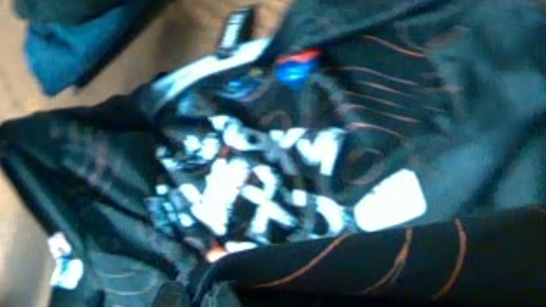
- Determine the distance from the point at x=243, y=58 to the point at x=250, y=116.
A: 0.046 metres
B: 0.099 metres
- A
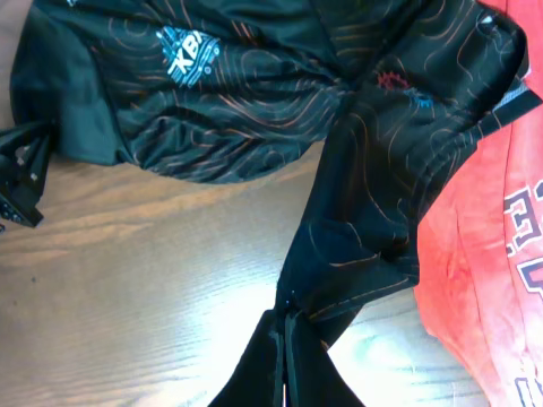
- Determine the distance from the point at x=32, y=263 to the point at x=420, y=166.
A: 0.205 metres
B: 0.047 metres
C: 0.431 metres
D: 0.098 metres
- C
